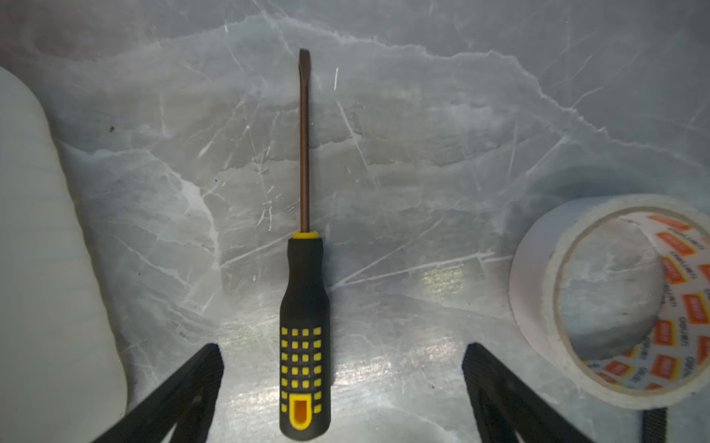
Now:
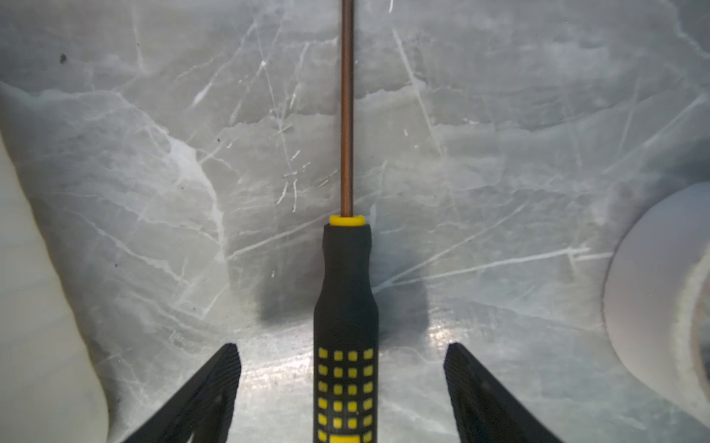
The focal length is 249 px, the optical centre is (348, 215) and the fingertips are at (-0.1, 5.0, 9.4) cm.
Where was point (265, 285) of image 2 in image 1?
[248, 287]
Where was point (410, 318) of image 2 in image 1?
[359, 310]
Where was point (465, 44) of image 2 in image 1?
[388, 109]
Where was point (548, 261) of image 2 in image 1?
[463, 264]
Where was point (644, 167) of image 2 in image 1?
[528, 189]
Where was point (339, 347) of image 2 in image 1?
[296, 327]
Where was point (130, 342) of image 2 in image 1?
[146, 333]
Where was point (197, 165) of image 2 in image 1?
[200, 199]
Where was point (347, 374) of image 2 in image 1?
[301, 346]
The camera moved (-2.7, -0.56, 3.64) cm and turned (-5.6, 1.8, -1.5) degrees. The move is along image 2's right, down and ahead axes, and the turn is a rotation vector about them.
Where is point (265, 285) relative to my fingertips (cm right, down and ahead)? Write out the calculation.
Same point in image 1: (248, 287)
Lens distortion: small
With the camera's turn undone = (248, 287) rotated by (5.6, -1.8, 1.5) degrees = (240, 259)
Shift in y = 259 - 285 = -26 px
Pixels from centre = 259 - 215 = 44 px
Depth = (focal length × move down - pixels from centre × move ahead) / shift = (249 × (-0.56) - 44 × 3.64) / (-26) = (-139.44 - 160.16) / (-26) = -299.6 / (-26) = 11.5 cm
Right of the camera ≈ -3.8 cm
Down from the camera ≈ 3.0 cm
From the fingertips = (right, down, depth) - fingertips = (-3.8, 3.0, 11.5) - (-0.1, 5.0, 9.4) = (-3.7, -2.0, 2.1) cm
Between the fingers? no
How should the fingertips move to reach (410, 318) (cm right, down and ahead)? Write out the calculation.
Same point in image 1: (359, 310)
Lens distortion: small
With the camera's turn undone = (359, 310) rotated by (5.6, -1.8, 1.5) degrees = (349, 283)
Shift in x = 349 - 410 = -61 px
Pixels from centre = 349 - 348 = 1 px
Depth = (focal length × move right - pixels from centre × move ahead) / shift = (249 × (-2.7) - 1 × 3.64) / (-61) = (-672.3 - 3.64) / (-61) = -675.94 / (-61) = 11.1 cm
Right of the camera ≈ 2.7 cm
Down from the camera ≈ 4.3 cm
From the fingertips = (right, down, depth) - fingertips = (2.7, 4.3, 11.1) - (-0.1, 5.0, 9.4) = (2.8, -0.7, 1.7) cm
Between the fingers? no
